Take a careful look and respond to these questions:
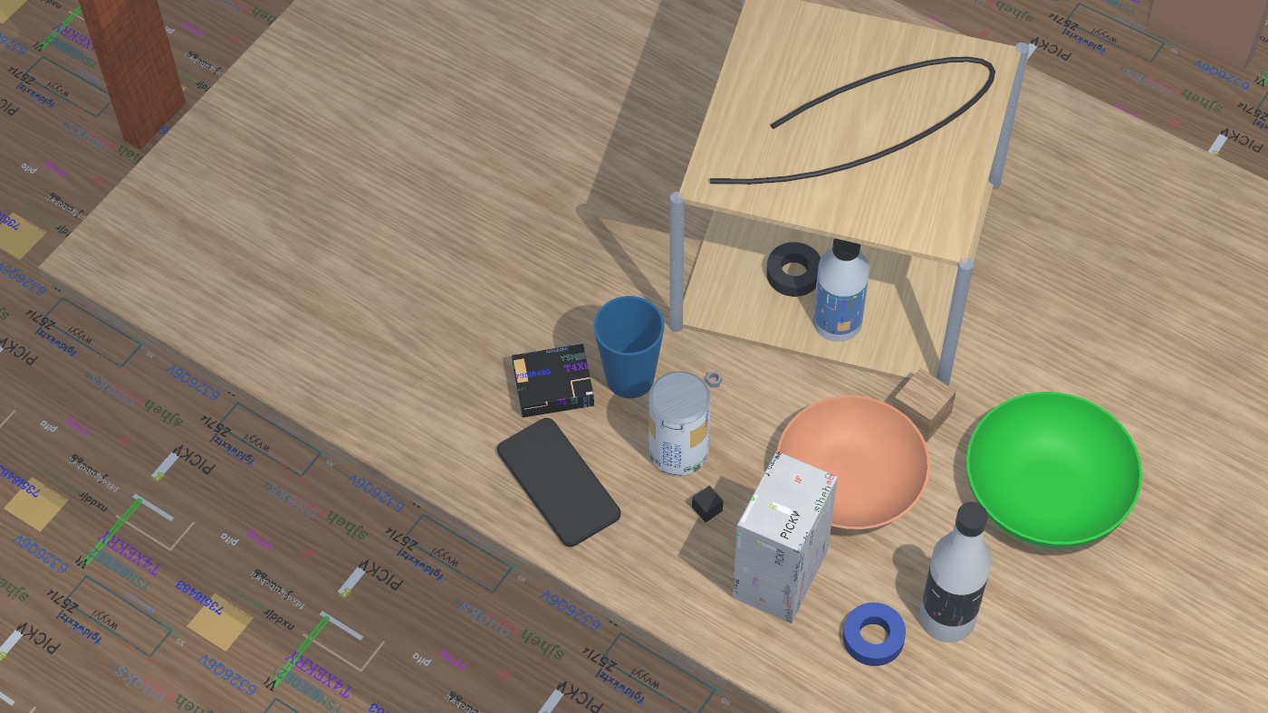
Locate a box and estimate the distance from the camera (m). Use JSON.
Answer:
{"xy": [783, 536], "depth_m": 2.303}

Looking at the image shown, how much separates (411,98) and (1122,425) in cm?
95.3

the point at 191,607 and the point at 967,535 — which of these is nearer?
the point at 967,535

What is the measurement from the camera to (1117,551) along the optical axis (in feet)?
8.134

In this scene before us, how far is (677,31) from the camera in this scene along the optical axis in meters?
2.870

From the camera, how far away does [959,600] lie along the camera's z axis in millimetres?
2337

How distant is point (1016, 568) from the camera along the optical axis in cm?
246.9

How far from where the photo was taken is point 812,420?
2.539 m

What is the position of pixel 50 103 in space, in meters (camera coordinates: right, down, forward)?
(-0.971, -0.421, 3.810)

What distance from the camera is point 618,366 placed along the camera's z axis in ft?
8.254

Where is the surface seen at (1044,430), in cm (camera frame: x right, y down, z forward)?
(45.6, 8.2, 254.1)

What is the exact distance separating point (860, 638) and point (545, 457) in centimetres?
40.6

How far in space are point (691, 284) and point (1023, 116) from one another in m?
0.478

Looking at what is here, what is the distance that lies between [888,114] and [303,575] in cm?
128.9

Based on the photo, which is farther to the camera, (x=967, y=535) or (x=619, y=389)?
(x=619, y=389)

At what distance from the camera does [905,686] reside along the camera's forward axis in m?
2.398

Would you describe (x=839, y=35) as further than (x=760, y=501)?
Yes

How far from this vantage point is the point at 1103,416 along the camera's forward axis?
2.510m
